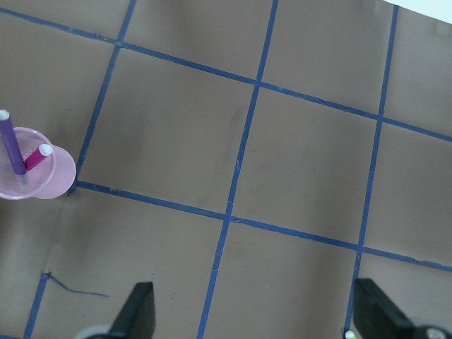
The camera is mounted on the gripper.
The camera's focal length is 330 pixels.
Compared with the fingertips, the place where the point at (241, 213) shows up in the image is higher.
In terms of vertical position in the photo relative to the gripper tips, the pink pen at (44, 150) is further up.
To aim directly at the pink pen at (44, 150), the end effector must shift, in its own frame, up.
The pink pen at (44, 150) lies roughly 35.6 cm from the fingertips.
